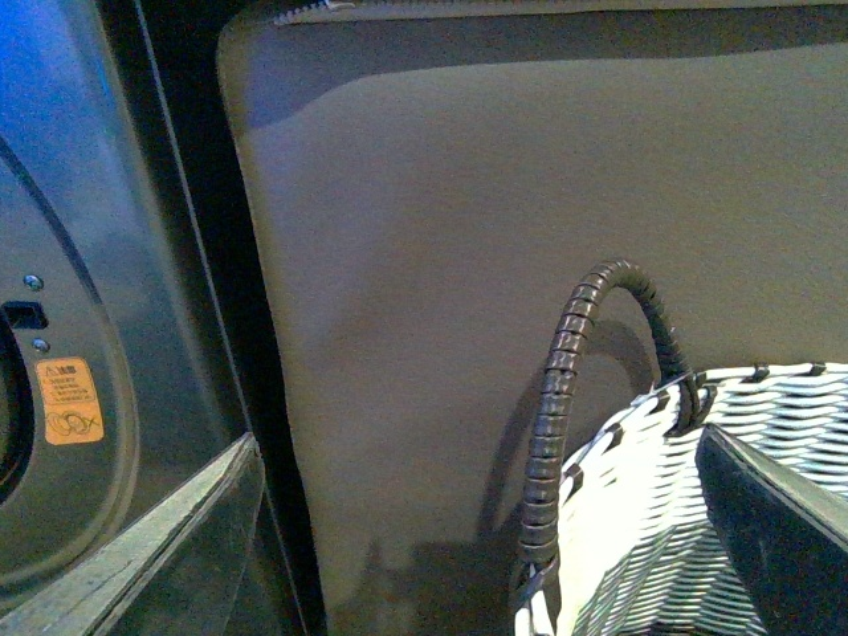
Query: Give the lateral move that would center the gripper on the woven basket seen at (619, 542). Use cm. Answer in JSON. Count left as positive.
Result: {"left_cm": -9.6}
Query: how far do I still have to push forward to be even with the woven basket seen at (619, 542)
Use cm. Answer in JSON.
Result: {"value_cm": 10.8}
